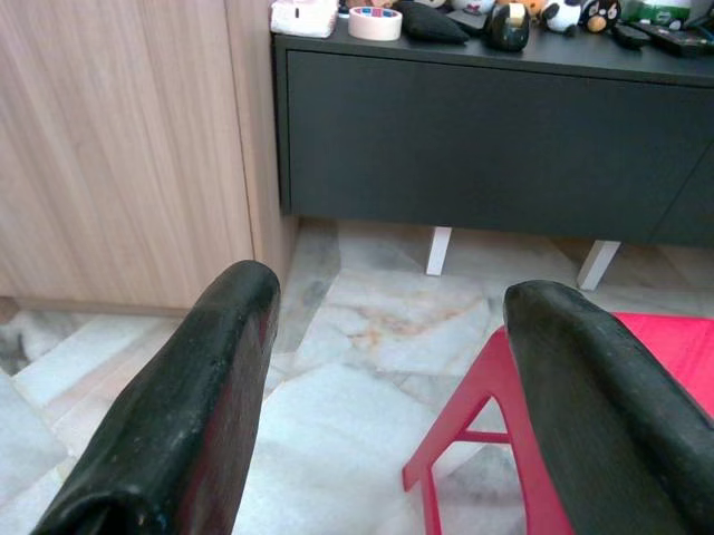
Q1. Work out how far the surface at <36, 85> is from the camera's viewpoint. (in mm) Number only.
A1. 626

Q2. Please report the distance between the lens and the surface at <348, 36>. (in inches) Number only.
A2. 30.3

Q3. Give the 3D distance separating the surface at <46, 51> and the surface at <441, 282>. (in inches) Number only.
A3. 35.9

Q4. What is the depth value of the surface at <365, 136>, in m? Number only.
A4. 0.846

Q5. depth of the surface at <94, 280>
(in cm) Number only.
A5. 87.8

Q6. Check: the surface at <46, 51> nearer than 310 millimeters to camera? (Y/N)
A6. N

